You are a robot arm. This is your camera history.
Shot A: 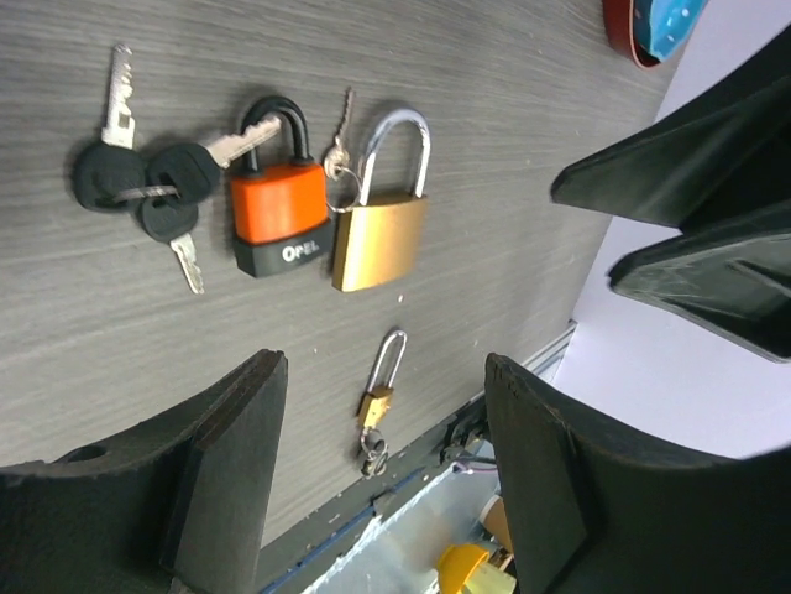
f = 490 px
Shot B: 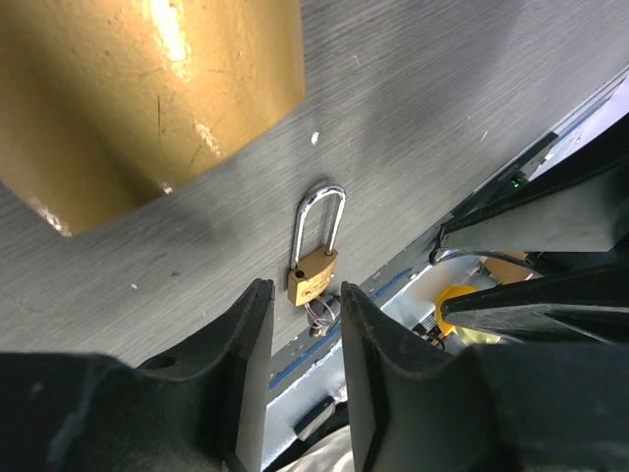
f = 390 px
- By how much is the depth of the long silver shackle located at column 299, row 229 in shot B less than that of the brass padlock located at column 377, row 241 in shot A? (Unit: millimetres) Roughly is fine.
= 98
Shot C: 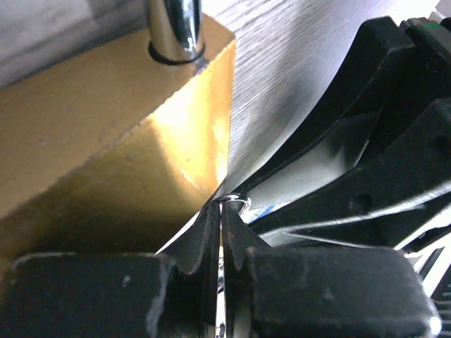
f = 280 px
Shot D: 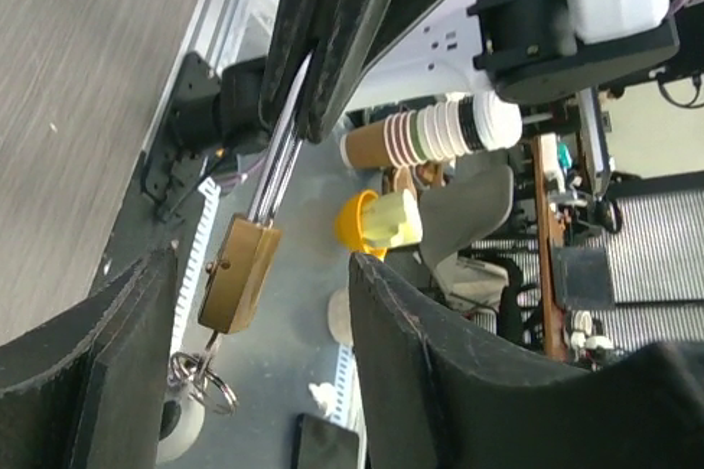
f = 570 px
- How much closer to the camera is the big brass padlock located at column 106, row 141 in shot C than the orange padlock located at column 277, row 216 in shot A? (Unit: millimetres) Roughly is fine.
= 164
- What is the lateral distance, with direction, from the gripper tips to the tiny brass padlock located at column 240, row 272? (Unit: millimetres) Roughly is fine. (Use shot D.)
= left 4
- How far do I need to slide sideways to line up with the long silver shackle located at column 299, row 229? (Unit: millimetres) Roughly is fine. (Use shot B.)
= left 4
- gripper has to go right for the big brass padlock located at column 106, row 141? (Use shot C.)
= No
